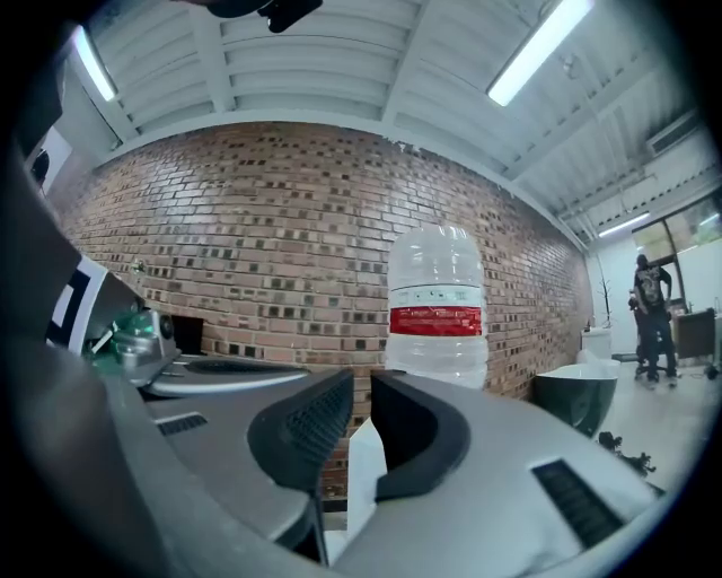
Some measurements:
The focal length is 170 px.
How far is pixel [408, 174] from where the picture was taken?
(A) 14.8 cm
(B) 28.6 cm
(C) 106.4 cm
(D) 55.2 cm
C

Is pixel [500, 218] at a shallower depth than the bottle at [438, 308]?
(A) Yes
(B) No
B

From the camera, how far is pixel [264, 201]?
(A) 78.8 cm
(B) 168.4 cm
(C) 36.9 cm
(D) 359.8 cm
A

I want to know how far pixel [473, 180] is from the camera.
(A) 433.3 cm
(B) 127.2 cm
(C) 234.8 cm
B

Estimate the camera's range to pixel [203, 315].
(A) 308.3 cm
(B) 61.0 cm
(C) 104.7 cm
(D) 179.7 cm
B

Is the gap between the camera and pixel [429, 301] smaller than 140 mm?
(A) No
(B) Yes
A

